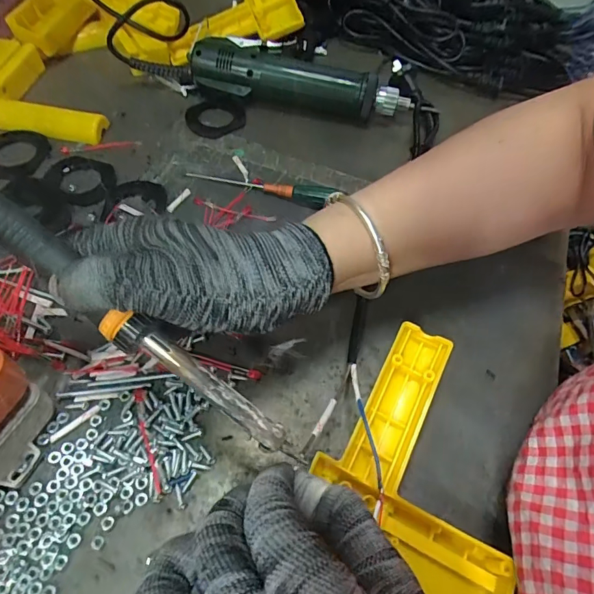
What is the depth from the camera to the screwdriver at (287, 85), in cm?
43.5
